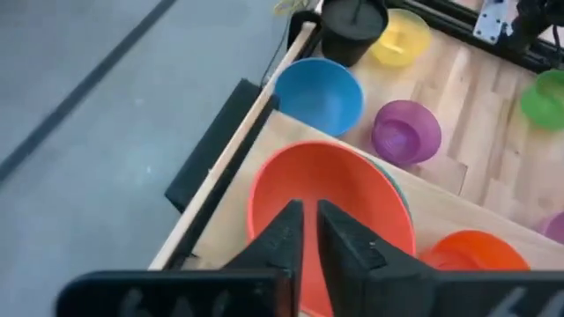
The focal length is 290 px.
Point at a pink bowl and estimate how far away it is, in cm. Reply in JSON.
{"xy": [406, 129], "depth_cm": 53.2}
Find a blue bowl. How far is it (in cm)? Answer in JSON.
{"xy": [318, 91], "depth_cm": 51.1}
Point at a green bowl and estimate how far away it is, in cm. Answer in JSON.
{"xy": [543, 95], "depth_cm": 54.9}
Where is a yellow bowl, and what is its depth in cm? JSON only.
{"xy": [404, 40], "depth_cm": 58.9}
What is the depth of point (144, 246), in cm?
125.2
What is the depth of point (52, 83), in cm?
146.9
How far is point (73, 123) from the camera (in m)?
1.408
